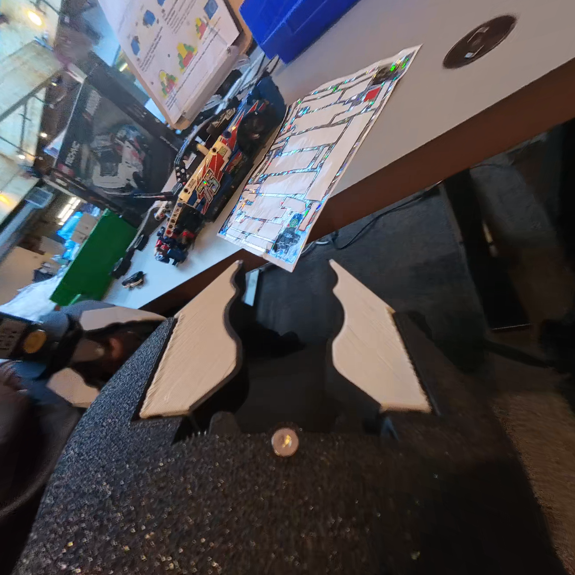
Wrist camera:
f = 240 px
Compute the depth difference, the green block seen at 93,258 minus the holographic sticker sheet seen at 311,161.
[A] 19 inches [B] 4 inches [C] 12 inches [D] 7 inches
[A]
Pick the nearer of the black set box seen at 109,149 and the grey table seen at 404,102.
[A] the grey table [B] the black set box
[A]
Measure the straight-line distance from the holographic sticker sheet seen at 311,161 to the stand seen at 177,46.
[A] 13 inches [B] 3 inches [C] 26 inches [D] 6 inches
[C]
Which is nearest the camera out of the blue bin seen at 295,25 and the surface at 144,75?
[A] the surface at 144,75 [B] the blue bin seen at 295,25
[B]
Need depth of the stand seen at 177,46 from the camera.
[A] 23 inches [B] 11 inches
[A]
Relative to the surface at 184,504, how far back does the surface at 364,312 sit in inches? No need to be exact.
2 inches.
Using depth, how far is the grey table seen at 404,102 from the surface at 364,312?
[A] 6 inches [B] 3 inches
[A]
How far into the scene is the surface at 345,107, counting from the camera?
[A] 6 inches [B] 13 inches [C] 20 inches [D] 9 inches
[D]
